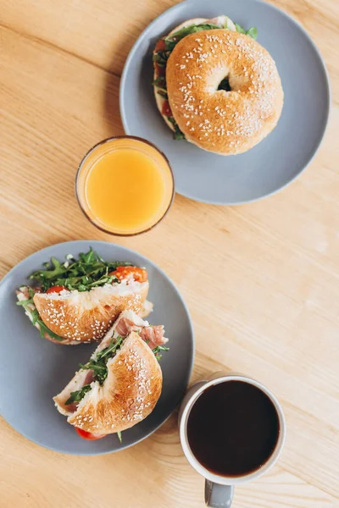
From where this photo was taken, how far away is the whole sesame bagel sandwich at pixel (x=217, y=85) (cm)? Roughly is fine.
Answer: 73
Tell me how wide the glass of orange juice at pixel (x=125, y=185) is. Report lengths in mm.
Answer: 86
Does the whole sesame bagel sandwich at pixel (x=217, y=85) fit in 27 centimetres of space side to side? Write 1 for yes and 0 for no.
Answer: 1
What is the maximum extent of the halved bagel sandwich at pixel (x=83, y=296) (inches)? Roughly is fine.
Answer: 4
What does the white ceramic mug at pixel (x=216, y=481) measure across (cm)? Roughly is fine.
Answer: 9
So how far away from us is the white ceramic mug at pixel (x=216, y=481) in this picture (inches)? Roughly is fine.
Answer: 27
